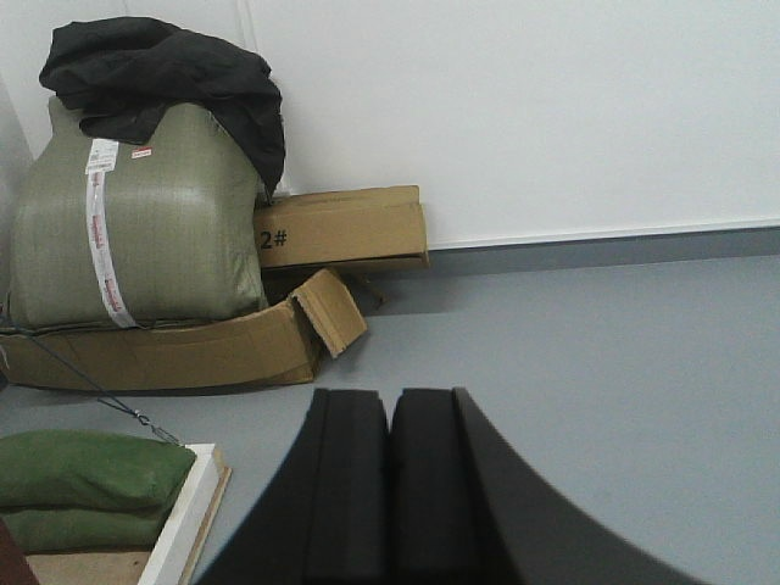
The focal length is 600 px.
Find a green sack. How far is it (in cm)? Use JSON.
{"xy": [53, 468], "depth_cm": 116.9}
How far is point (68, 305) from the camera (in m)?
1.471
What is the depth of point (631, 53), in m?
1.706
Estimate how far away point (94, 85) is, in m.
1.534
